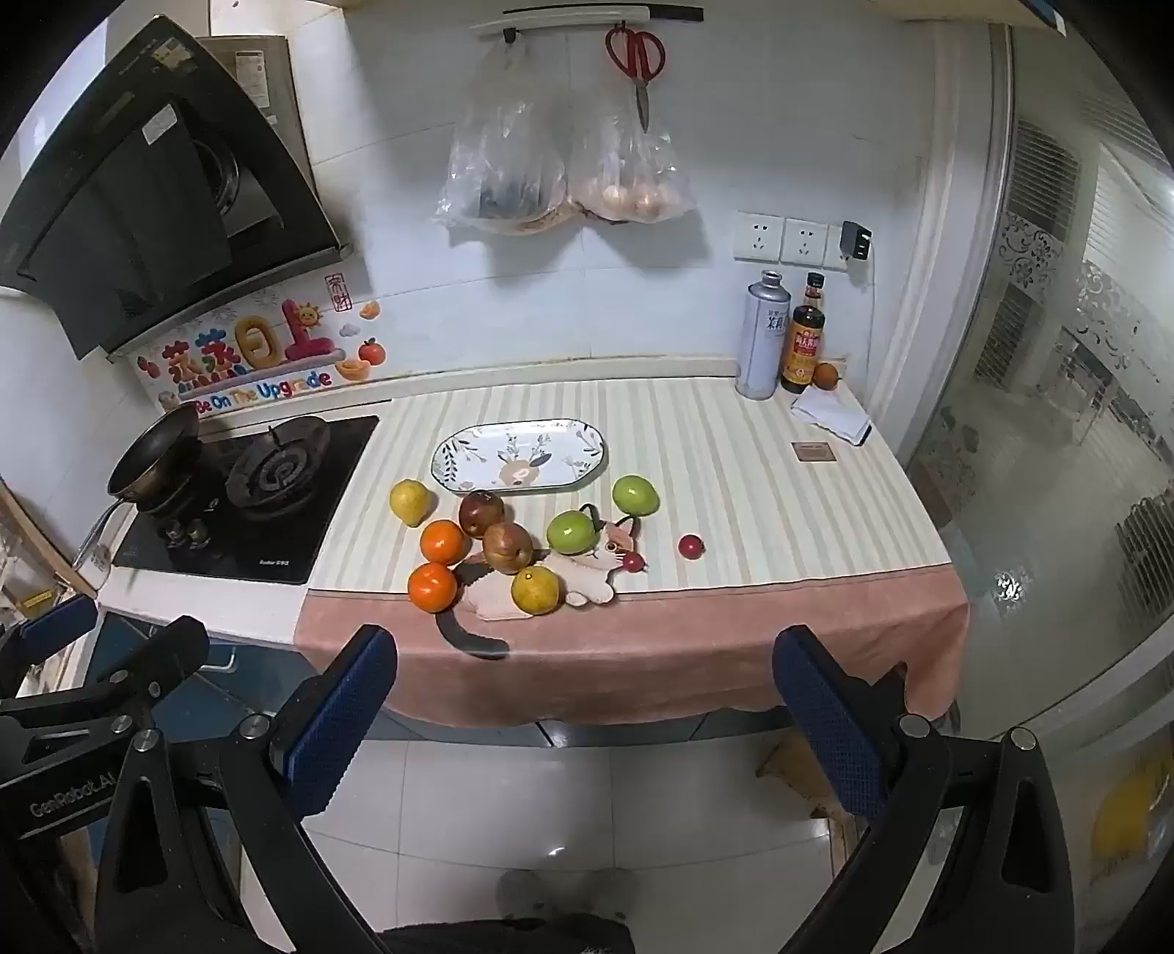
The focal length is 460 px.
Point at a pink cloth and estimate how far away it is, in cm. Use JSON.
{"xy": [646, 657], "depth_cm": 51.8}
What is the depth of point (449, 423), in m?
0.839
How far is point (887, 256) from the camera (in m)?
0.652
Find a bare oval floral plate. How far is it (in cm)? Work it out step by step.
Location: (560, 452)
Edge pixels: (431, 463), (603, 450)
Apparent size = √((603 − 431)² + (463 − 450)²) = 172 px
Real size ≈ 28.6 cm
Depth = focal length × real size ÷ apparent size = 460 × 28.6 ÷ 172 = 76.5 cm
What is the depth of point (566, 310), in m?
0.796
